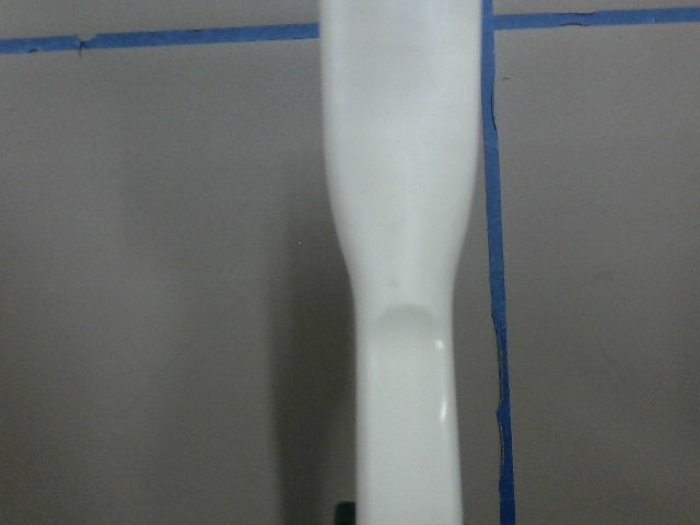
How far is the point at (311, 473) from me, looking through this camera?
It's roughly 33.4 centimetres from the lens.
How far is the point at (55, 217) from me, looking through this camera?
It's roughly 33.3 centimetres from the lens.
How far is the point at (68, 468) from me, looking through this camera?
It's roughly 33.3 centimetres from the lens.
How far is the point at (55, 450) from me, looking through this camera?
It's roughly 33.3 centimetres from the lens.
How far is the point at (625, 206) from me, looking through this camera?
It's roughly 33.8 centimetres from the lens.
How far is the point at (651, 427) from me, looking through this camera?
It's roughly 33.7 centimetres from the lens.
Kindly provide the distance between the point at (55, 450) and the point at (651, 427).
39.7 centimetres
